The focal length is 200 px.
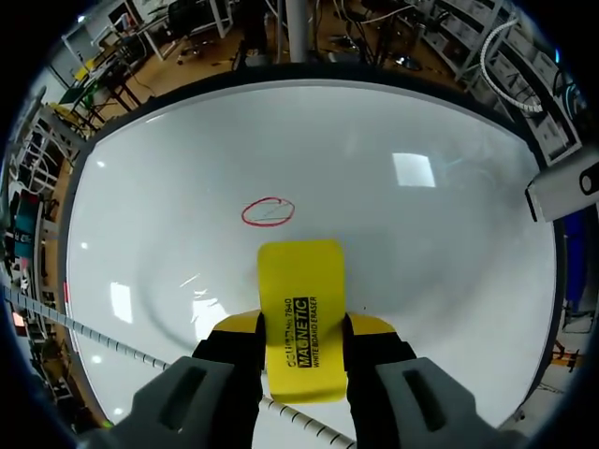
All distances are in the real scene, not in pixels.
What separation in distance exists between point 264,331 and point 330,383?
0.05 m

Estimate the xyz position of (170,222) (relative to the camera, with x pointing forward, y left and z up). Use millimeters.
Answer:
(145, 118, 6)

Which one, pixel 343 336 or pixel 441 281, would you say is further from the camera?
pixel 441 281

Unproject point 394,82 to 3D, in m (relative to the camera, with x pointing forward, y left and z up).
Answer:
(0.178, -0.113, 0.183)

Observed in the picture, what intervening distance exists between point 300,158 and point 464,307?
0.20 meters

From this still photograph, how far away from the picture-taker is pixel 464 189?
0.477ft

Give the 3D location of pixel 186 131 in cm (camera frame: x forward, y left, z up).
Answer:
(16.6, 12.7, 10.5)

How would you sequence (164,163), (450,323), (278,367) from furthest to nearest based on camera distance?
(164,163), (450,323), (278,367)

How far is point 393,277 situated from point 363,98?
176 millimetres

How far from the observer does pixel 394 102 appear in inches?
6.57

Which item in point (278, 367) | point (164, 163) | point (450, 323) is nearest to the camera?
point (278, 367)

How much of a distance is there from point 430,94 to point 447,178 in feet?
0.45

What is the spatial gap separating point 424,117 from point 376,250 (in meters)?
0.16

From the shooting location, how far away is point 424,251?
0.445 feet

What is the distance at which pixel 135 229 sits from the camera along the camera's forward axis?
145 millimetres

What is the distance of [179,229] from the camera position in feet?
0.47

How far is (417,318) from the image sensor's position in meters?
0.12

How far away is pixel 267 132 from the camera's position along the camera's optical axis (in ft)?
0.53

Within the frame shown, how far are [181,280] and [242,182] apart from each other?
95 mm

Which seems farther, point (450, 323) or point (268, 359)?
point (450, 323)

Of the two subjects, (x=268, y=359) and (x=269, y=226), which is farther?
(x=269, y=226)

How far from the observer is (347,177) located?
0.488ft

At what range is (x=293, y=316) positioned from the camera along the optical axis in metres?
0.09
